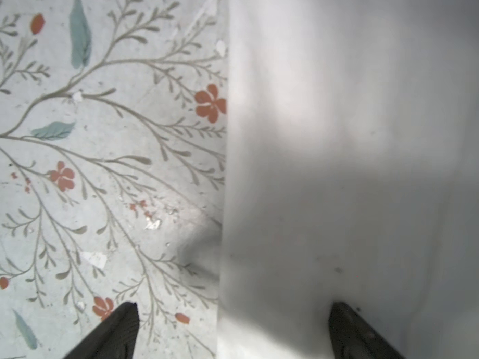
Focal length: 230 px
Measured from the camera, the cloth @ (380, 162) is 8cm away.
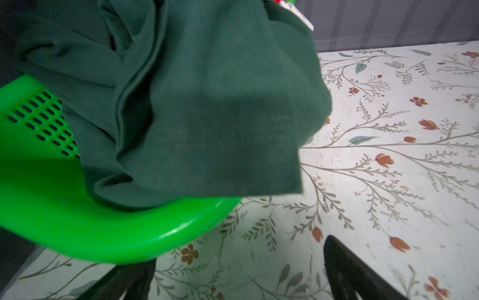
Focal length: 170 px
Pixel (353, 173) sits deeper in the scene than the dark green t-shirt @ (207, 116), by 10cm.
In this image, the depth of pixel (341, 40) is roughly 34cm.
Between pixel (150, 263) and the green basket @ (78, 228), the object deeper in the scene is pixel (150, 263).
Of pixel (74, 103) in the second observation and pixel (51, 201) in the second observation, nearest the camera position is pixel (51, 201) in the second observation.
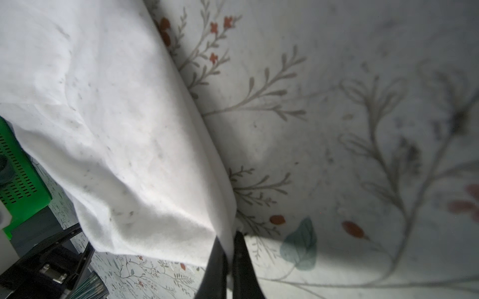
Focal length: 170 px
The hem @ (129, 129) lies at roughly 9cm from the camera.
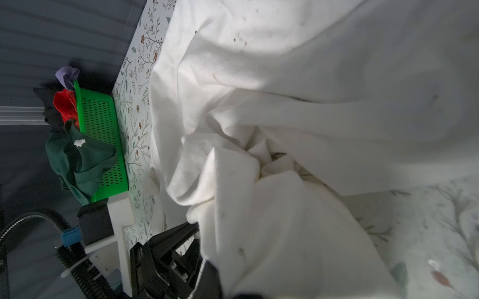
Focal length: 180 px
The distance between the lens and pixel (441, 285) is 12cm.
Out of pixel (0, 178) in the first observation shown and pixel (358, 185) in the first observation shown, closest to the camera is pixel (358, 185) in the first observation shown.
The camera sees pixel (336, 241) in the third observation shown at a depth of 7cm.
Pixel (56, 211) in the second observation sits 7cm from the camera.
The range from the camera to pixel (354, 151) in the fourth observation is 14cm.
